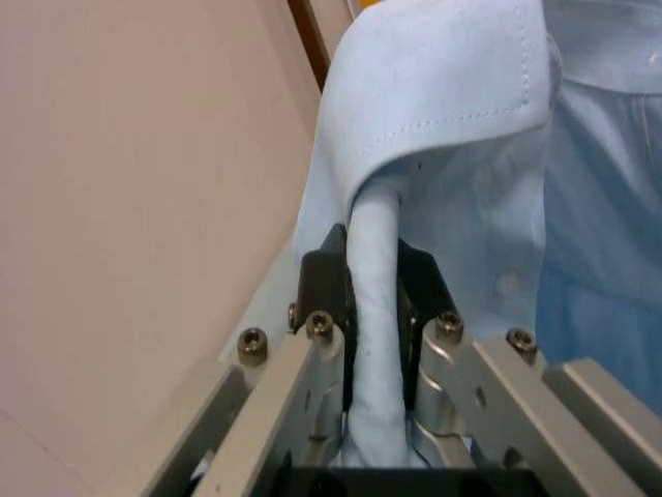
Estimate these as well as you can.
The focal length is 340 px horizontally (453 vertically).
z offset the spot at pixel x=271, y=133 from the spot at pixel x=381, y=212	62.7 cm.
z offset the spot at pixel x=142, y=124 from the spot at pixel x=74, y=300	9.2 cm.
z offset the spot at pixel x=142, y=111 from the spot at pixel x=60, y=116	8.9 cm.
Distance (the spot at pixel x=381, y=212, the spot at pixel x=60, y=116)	48.7 cm.
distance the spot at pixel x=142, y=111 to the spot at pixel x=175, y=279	20.2 cm.
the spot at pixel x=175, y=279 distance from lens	53.7 cm.
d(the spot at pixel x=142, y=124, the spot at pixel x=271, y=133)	29.1 cm.
